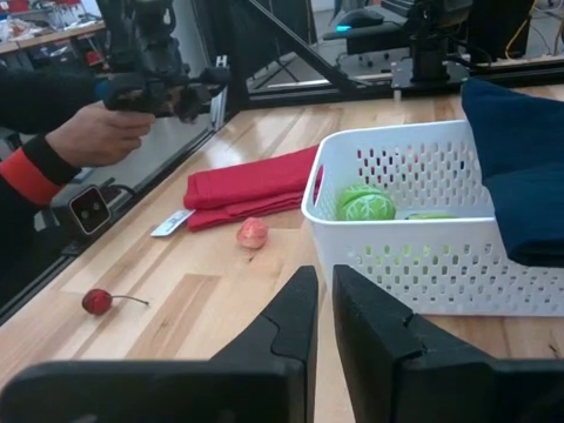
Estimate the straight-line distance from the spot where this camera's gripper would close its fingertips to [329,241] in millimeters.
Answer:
123

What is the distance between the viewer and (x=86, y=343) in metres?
0.30

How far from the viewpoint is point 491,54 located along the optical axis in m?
0.73

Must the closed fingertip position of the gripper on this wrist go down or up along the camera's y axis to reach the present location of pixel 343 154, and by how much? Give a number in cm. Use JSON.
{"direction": "up", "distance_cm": 7.0}

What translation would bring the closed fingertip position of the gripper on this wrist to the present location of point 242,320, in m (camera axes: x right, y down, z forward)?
(-0.042, 0.063, 0.179)

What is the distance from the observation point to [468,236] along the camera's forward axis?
0.21m

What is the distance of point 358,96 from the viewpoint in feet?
2.30

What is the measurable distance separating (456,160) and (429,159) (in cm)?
2.2

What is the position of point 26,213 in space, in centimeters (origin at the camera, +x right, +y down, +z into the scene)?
(-27.8, 0.2, 41.6)

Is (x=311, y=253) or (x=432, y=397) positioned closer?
(x=432, y=397)

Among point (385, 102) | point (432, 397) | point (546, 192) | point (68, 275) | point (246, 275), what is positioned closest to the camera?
point (432, 397)

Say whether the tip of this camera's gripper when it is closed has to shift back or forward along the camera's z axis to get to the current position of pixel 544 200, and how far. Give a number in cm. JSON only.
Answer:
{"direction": "forward", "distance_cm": 8.8}

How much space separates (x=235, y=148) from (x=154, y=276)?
0.976 ft

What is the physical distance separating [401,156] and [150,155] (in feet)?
1.41

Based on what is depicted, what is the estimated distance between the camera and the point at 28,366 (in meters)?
0.29

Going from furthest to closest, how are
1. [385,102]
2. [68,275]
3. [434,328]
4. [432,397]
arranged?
[385,102] > [68,275] > [434,328] > [432,397]

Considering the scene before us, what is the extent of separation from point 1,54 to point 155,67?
122.41 inches

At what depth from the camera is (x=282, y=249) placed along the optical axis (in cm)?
35.4

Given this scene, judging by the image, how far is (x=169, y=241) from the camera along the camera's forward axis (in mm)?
401

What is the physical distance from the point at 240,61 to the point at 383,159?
48.7 cm

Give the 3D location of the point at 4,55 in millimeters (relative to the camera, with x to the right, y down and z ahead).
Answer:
(-1967, -1102, 2710)

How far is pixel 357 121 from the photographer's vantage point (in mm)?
606

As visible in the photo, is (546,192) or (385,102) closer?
(546,192)

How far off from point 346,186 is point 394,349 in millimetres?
292

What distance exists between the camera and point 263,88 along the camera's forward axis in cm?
79.6

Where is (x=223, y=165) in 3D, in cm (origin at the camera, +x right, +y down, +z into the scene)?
(-8.4, -6.7, 55.5)

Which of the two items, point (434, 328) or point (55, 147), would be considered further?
point (55, 147)
